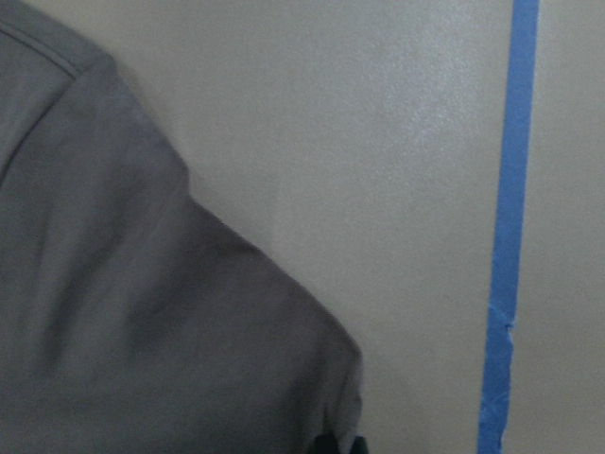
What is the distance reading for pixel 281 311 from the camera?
0.17 m

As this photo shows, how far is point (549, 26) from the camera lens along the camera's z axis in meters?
0.18

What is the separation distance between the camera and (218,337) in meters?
0.17

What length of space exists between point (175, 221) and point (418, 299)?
0.324 feet

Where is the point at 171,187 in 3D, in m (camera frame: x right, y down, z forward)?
(-0.053, -0.015, 0.174)

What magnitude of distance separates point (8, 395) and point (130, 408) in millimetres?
47

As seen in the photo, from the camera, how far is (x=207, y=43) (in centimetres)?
18.3

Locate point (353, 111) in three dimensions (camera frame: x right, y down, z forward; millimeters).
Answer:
(20, -46, 177)

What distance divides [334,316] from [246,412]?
1.87 inches

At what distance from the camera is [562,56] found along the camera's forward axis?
0.577 ft

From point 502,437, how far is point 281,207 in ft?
0.39

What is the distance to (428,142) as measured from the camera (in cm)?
17.4

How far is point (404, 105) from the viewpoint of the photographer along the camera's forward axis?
17.6cm

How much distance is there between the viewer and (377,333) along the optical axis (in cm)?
16.5

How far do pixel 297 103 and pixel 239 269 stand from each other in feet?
0.23

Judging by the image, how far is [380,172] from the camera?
173 mm

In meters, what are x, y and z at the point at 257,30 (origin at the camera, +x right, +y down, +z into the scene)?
(-0.019, -0.082, 0.183)

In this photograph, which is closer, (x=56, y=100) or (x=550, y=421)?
(x=550, y=421)

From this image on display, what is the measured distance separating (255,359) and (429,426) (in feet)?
0.22
